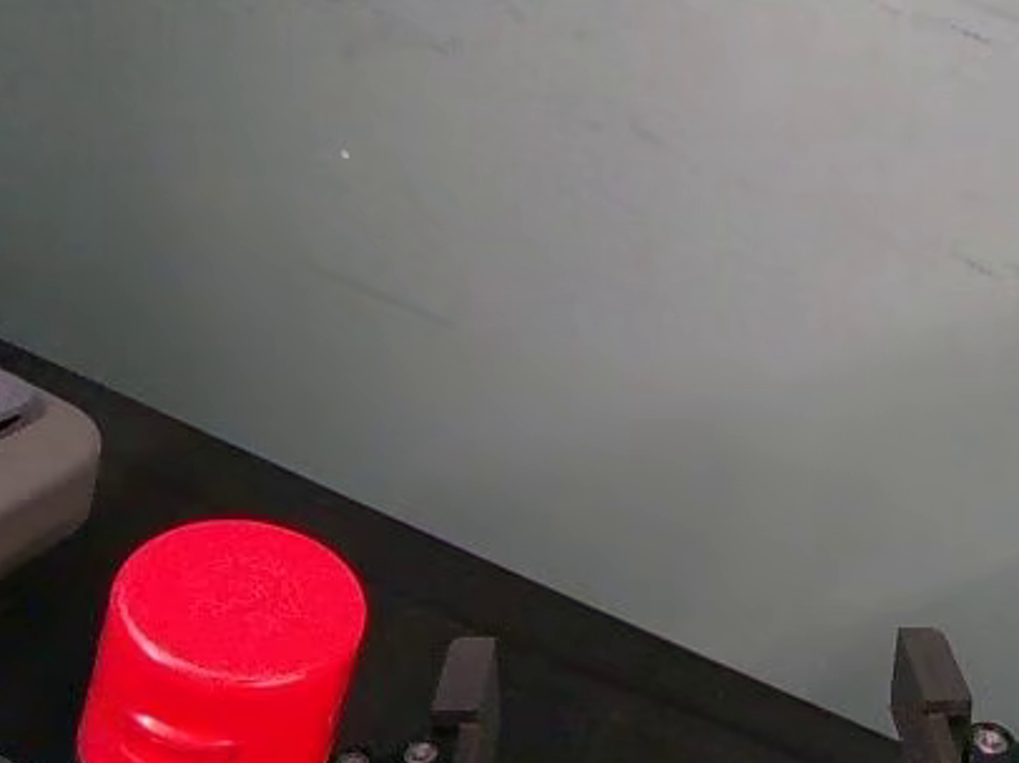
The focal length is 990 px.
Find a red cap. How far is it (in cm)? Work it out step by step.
Location: (237, 618)
Endpoints: (100, 646), (339, 706)
Span in pixels = sqrt((339 - 100)^2 + (706 - 646)^2) = 246 px
Actual span: about 2.7 cm
Distance from the camera = focal length * actual span / span in pixels = 990 * 2.7 / 246 = 10.9 cm
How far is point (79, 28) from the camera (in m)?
0.701
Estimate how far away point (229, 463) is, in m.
0.411
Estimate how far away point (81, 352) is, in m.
0.786
